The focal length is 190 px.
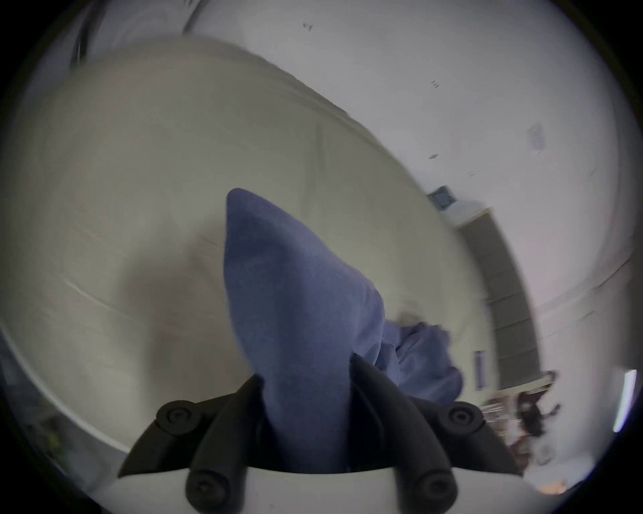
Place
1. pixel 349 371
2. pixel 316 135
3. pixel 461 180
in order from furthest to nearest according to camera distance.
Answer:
pixel 461 180 > pixel 316 135 > pixel 349 371

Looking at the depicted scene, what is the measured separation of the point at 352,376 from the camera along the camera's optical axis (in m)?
0.073

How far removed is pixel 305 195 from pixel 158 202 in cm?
21.4

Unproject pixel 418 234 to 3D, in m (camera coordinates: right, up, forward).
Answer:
(0.301, 0.071, 0.538)

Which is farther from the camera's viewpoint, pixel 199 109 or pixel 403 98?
pixel 403 98

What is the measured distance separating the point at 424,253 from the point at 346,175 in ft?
1.028

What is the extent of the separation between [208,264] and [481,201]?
5.301ft

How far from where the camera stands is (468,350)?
1.592ft

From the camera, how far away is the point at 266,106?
1.163 feet

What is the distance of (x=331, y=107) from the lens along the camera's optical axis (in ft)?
2.187

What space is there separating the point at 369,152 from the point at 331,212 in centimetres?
46.5

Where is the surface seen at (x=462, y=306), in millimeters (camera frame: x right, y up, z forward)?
(526, -181, 568)

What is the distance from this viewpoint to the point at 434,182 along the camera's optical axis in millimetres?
1041

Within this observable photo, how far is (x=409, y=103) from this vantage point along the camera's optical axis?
697 mm

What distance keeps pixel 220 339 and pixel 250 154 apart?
26.6 centimetres

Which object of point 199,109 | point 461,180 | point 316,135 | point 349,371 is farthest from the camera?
point 461,180

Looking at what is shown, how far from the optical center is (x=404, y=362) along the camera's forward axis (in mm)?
219

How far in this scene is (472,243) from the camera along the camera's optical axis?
40.94 inches

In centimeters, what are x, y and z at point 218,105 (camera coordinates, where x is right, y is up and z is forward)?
(-20.5, 30.4, 26.1)

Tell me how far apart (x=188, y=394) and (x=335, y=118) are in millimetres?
834

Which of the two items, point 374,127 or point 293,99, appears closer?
point 293,99

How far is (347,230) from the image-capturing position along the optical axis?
1.064 ft

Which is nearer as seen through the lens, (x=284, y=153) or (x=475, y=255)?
(x=284, y=153)
